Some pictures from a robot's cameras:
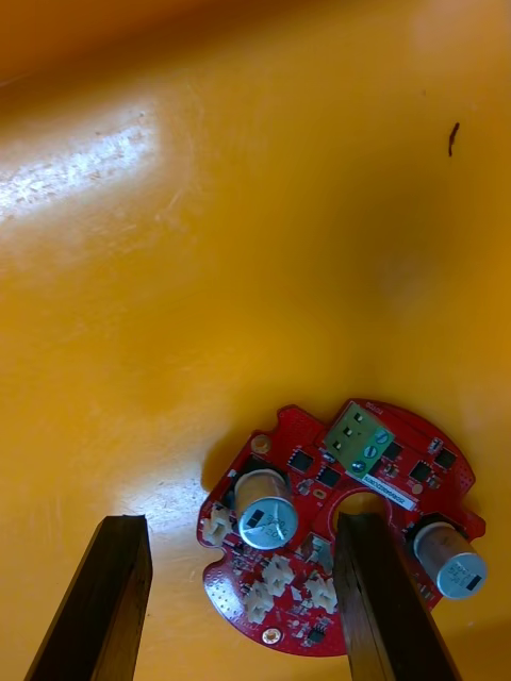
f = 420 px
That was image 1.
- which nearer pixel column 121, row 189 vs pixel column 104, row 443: Pixel column 121, row 189
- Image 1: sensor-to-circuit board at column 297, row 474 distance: 0.12 m
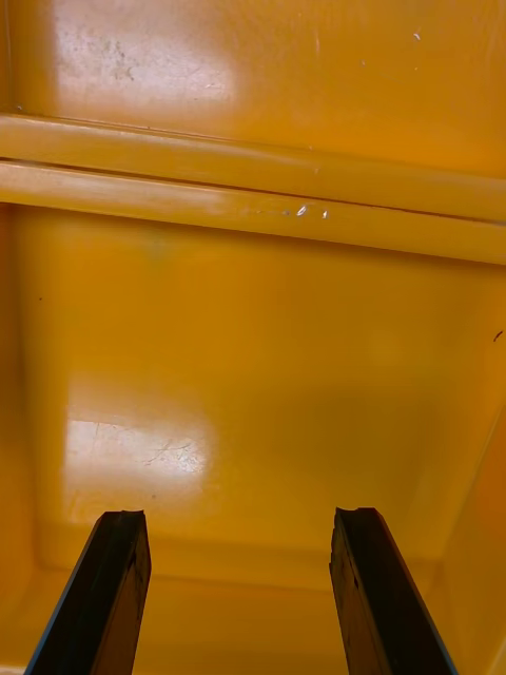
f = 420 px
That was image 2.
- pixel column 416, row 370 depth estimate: 0.25 m
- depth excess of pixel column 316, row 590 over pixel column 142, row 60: 0.12 m
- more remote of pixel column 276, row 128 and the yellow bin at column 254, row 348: The yellow bin at column 254, row 348
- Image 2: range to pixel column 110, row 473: 0.28 m
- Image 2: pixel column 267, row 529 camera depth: 0.30 m
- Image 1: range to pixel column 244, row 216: 0.11 m
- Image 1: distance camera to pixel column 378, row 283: 0.12 m
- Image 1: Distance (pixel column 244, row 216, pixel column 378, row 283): 0.04 m
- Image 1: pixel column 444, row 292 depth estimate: 0.12 m
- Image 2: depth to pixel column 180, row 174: 0.16 m
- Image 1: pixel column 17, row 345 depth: 0.11 m
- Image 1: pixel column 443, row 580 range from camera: 0.12 m
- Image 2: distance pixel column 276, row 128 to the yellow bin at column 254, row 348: 0.12 m
